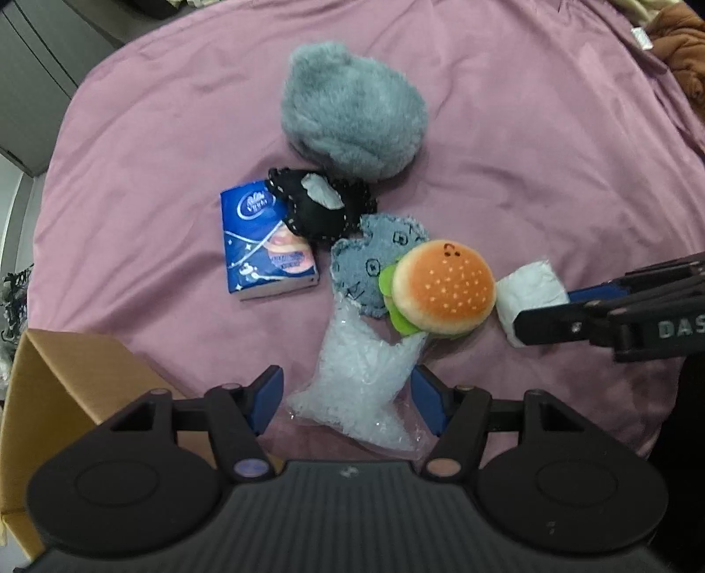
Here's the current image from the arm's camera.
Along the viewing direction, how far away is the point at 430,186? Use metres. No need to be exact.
Its depth is about 0.21 metres.
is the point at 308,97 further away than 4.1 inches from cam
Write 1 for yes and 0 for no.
1
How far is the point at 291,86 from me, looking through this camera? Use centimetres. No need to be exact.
Its depth is about 15 centimetres.
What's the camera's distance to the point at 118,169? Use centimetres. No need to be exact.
Approximately 23 centimetres.
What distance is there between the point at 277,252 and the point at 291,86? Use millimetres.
It's about 96 millimetres.
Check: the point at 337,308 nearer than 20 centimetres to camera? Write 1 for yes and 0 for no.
1
